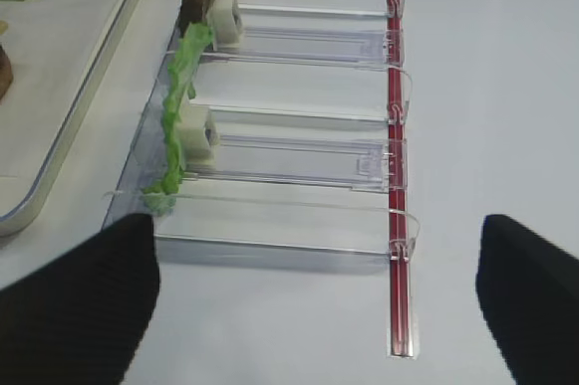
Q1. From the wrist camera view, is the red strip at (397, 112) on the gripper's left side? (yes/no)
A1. no

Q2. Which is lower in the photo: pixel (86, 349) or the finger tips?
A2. pixel (86, 349)

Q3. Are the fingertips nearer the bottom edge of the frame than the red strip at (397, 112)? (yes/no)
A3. yes

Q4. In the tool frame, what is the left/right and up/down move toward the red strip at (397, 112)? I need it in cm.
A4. right: 6 cm, then down: 5 cm

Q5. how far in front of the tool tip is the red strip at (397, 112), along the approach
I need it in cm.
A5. about 24 cm

